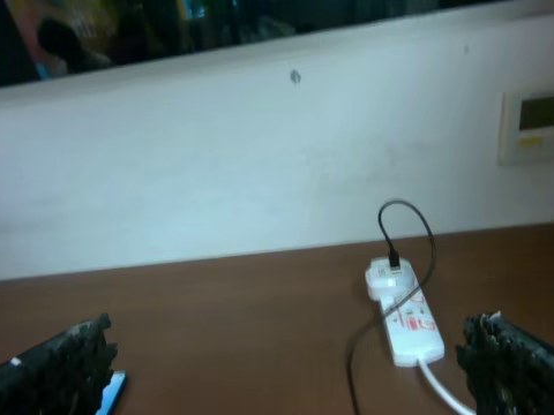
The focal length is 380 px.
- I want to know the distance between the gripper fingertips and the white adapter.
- That's about 431mm.
